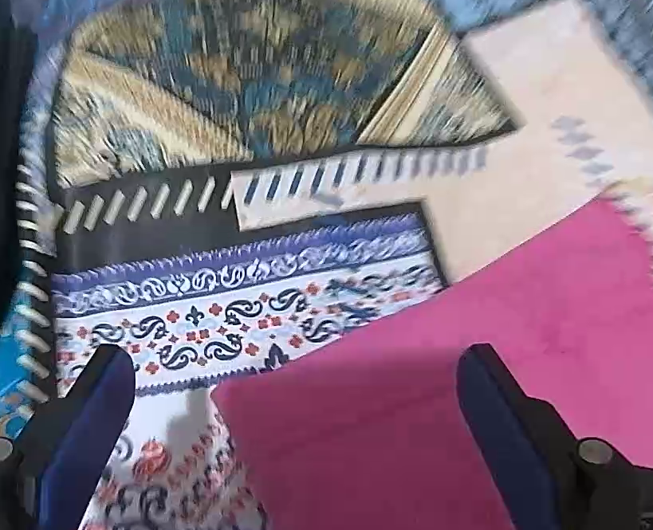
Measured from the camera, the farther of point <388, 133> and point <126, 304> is point <388, 133>.
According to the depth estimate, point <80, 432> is 8.0 centimeters from the camera.
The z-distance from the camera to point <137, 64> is 21.3 centimeters.
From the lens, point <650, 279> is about 18.6 centimeters away.
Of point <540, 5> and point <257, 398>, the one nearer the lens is point <257, 398>.
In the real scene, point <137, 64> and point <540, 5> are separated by 25.2 centimeters, point to point.
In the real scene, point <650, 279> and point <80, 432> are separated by 22.0 centimeters, point to point.
